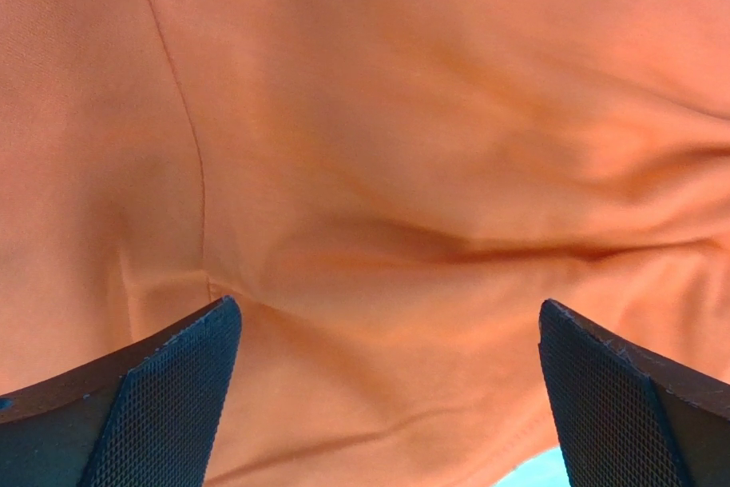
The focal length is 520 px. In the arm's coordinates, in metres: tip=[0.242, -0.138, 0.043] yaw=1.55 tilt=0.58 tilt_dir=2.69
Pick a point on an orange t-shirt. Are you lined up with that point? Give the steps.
Orange t-shirt: pixel (395, 144)
Where the gripper would land: (361, 262)
Gap right in the picture ≈ 0.011 m
Gap up in the picture ≈ 0.041 m
Picture right, in the arm's axes = (cos(yaw), sin(yaw)) = (cos(1.55), sin(1.55)) = (0.021, 1.000)
Picture up, in the arm's axes = (-sin(yaw), cos(yaw)) = (-1.000, 0.021)
Move = gap right × picture right + gap up × picture up = 0.011 × (0.021, 1.000) + 0.041 × (-1.000, 0.021) = (-0.041, 0.012) m
Goal = tip + move = (0.242, -0.138) + (-0.041, 0.012) = (0.201, -0.126) m
Length of the move = √((-0.041)² + 0.012²) = 0.043 m
Lined up (within 0.02 m)? 0.043 ≥ 0.02, so no
